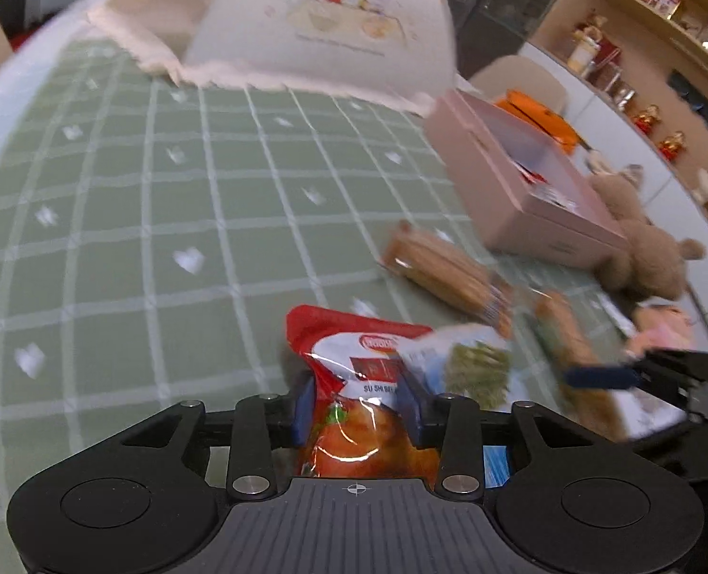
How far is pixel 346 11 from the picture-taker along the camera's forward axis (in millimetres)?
336

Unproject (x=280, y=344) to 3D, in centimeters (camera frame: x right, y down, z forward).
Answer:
(-3.8, 3.0, 17.9)

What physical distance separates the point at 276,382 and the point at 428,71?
0.444 meters

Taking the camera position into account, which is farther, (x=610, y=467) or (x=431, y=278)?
(x=431, y=278)

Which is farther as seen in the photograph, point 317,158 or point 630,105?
point 630,105

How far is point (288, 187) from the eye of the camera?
0.250 m

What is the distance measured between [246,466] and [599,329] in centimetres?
37.6

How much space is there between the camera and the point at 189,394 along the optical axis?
0.479ft

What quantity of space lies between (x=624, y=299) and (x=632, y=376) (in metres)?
0.249

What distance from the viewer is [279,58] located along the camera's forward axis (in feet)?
1.090

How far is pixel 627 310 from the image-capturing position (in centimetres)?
35.4

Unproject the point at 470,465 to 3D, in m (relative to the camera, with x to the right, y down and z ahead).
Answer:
(0.025, 0.037, 0.065)

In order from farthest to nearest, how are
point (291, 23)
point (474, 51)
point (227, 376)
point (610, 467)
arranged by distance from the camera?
point (474, 51)
point (291, 23)
point (227, 376)
point (610, 467)

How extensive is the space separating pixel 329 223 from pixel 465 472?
0.201m

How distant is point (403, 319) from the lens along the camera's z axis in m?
0.219

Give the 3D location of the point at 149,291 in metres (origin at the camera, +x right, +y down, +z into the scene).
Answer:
(-0.108, 0.002, 0.166)

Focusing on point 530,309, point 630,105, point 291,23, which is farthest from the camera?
point 630,105

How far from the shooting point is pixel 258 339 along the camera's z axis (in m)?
0.176

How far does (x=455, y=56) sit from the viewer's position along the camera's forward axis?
0.419m

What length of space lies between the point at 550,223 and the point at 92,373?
35.1cm

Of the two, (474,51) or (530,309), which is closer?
(530,309)

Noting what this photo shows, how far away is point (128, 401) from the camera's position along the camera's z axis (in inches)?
5.18

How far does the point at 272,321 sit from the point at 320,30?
13.89 inches
